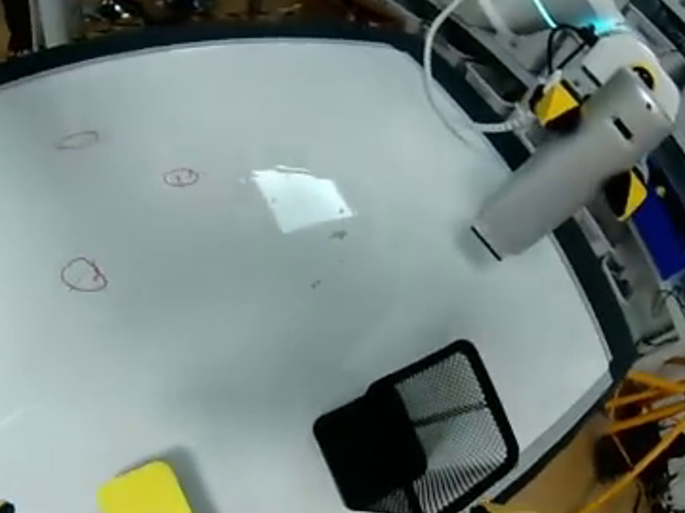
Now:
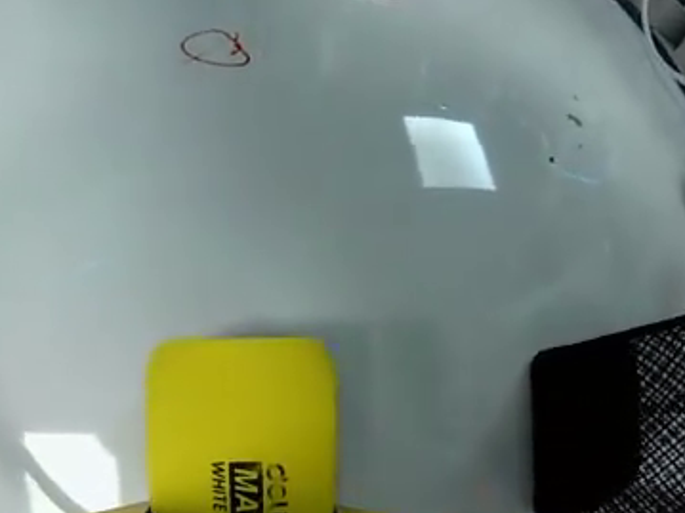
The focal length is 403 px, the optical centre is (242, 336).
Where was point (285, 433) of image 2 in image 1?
[178, 502]
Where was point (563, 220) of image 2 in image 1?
[331, 320]
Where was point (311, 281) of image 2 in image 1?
[174, 420]
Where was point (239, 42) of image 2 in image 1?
[97, 267]
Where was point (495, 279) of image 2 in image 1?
[282, 383]
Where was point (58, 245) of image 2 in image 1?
[31, 431]
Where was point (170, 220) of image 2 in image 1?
[91, 404]
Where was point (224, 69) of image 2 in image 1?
[90, 293]
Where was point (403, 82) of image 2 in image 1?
[206, 264]
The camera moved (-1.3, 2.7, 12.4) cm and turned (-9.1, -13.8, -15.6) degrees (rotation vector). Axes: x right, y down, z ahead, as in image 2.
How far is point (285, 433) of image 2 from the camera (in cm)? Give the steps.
In image 1: (178, 502)
Lens distortion: too large to triangulate
Depth by eye ≈ 10.0 cm
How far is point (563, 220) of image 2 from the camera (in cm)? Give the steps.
In image 1: (331, 320)
Lens distortion: too large to triangulate
Depth by eye ≈ 14.1 cm
